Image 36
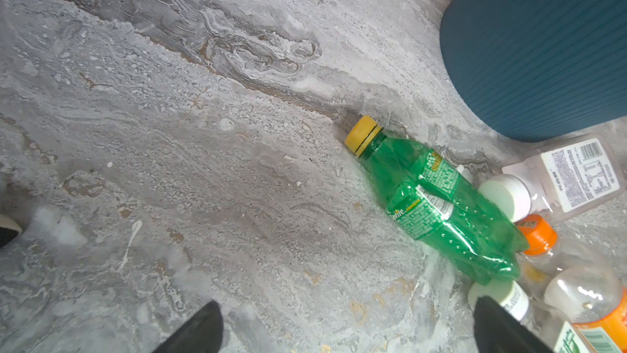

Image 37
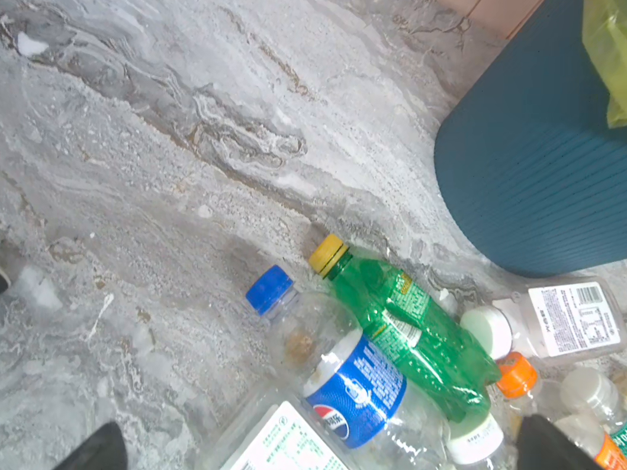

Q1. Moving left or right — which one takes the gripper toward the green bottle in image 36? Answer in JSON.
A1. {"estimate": "right"}

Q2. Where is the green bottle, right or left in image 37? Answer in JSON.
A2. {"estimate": "right"}

